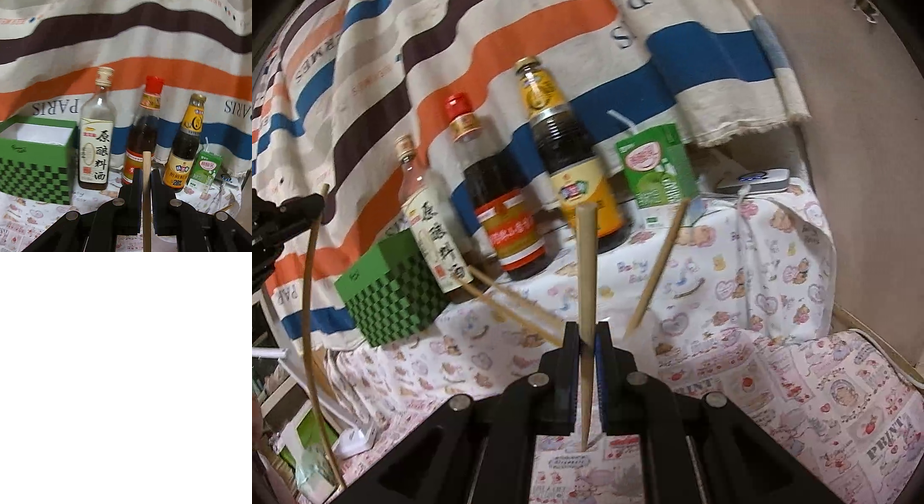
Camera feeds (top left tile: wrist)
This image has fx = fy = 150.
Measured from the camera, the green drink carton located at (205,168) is thirty-four centimetres away.
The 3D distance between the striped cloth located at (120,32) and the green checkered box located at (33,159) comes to thirty centimetres.
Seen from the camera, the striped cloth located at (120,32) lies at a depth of twenty-eight centimetres.
